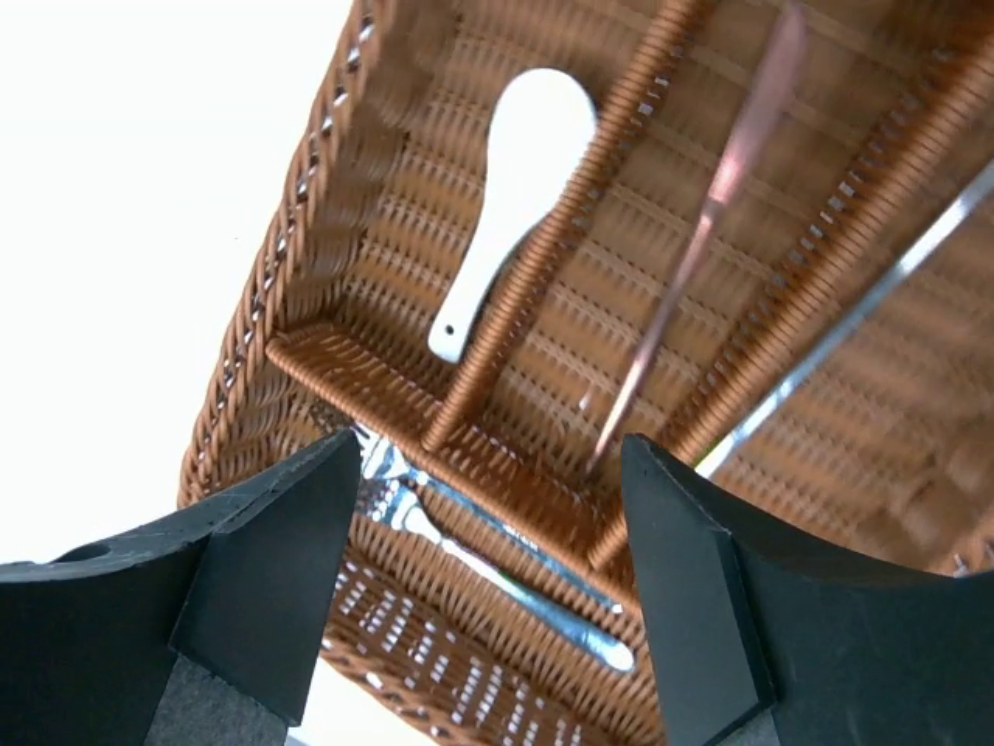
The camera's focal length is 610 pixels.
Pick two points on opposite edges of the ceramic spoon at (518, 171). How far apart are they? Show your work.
Real size ≈ 13.5 cm
Edges: (430, 347), (567, 75)
Apparent size = √((567 − 430)² + (347 − 75)²) = 305 px
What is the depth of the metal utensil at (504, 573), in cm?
31.5
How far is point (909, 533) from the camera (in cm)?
23.2
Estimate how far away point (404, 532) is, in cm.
33.3
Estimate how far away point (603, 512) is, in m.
0.283
